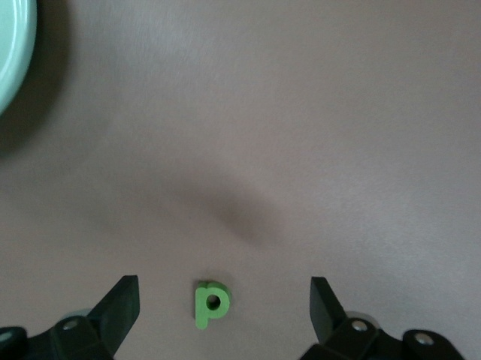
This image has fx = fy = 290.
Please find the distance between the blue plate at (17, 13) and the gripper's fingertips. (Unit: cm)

Roughly 20 centimeters

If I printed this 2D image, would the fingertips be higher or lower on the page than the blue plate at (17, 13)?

Lower

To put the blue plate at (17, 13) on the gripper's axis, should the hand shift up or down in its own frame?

Up

